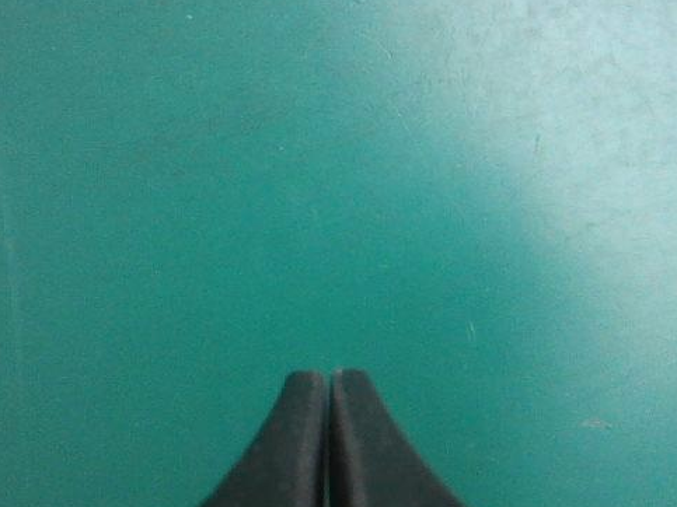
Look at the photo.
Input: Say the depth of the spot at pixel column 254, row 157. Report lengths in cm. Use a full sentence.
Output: The range from the camera to the spot at pixel column 254, row 157 is 25.0 centimetres.
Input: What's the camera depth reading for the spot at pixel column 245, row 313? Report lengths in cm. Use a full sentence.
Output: The spot at pixel column 245, row 313 sits 25.7 centimetres from the camera.
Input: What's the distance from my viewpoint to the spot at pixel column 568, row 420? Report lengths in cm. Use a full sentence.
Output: The spot at pixel column 568, row 420 sits 23.5 centimetres from the camera.
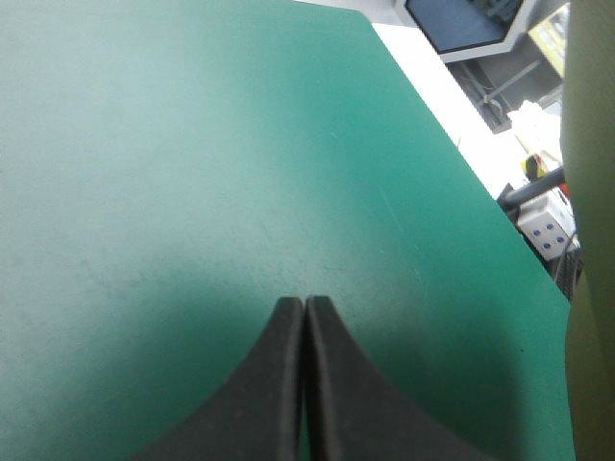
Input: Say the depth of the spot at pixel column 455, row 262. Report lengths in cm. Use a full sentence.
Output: The range from the camera to the spot at pixel column 455, row 262 is 57.9 centimetres.
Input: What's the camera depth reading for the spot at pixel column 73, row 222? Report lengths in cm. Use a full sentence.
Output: The spot at pixel column 73, row 222 sits 29.2 centimetres from the camera.
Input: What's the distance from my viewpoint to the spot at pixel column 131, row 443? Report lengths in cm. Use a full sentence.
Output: The spot at pixel column 131, row 443 sits 24.9 centimetres from the camera.
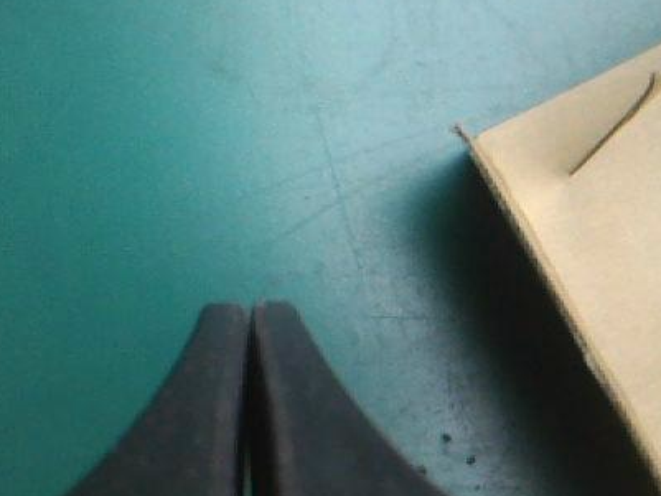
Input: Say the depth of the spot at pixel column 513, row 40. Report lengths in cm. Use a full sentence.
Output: The range from the camera to the spot at pixel column 513, row 40 is 29.5 centimetres.
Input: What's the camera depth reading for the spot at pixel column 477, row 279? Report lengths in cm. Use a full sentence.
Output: The spot at pixel column 477, row 279 sits 28.9 centimetres from the camera.
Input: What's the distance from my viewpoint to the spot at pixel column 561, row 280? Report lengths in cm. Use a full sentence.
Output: The spot at pixel column 561, row 280 sits 28.9 centimetres from the camera.
